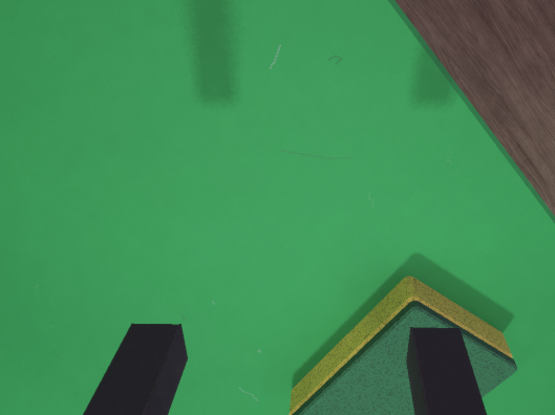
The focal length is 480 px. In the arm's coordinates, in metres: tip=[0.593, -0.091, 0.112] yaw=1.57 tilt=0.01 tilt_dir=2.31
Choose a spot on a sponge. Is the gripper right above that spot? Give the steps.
Sponge: at (375, 378)
Where the gripper would land: (310, 199)
Error right in the image ≈ 0.032 m
Error up in the image ≈ -0.085 m
Image right, in the arm's axes = (cos(yaw), sin(yaw)) = (cos(1.57), sin(1.57)) = (0.001, 1.000)
Image up, in the arm's axes = (-sin(yaw), cos(yaw)) = (-1.000, 0.001)
Move = error right · image right + error up · image up = 0.032 · (0.001, 1.000) + (-0.085) · (-1.000, 0.001) = (0.085, 0.032) m
New position = tip + move = (0.593, -0.091) + (0.085, 0.032) = (0.678, -0.059) m
Distance to move = √(0.085² + 0.032²) = 0.091 m
Lined up (within 0.02 m)? 0.091 ≥ 0.02, so no
